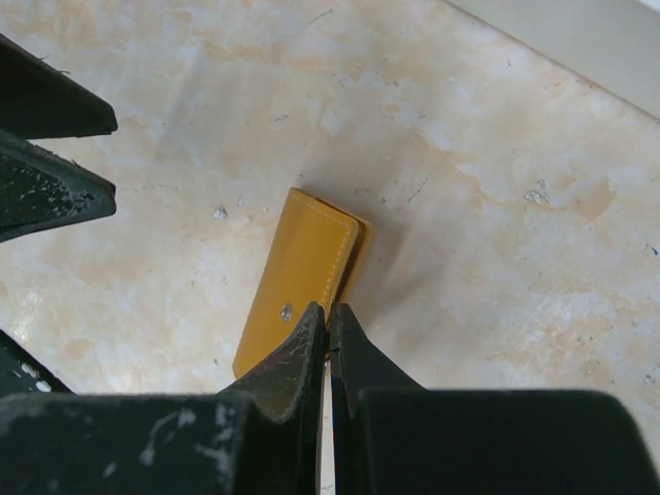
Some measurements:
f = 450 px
[request] Looking at this photo, what's the depth of point <186, 264>?
[reply] Approximately 27.3 centimeters
[request] What depth would a depth sensor at the camera report for point <395, 133>?
[reply] Approximately 23.1 centimeters
[request] which is nearer, point <12, 158> or point <498, 370>
[reply] Point <12, 158>
